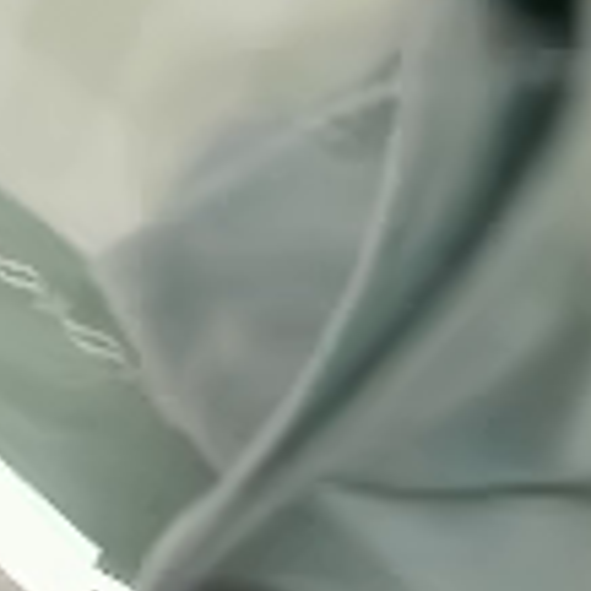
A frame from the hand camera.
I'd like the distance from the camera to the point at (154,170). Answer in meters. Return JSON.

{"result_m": 0.365}

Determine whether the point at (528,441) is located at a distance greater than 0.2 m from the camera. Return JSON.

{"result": true}

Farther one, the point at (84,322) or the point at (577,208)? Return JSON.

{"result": "point at (84,322)"}

